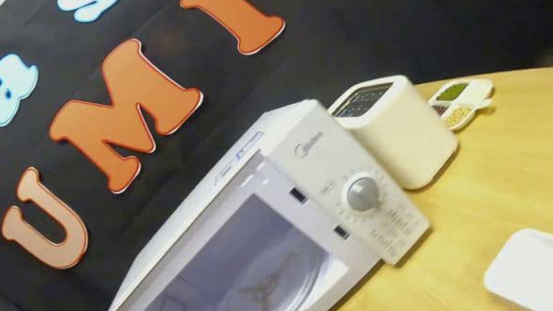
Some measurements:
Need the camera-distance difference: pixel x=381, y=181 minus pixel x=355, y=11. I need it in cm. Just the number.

-46.4

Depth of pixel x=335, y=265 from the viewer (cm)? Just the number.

40.3

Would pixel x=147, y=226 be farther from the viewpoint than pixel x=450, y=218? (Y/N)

Y.

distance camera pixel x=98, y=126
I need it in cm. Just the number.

69.6

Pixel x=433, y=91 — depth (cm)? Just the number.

64.6

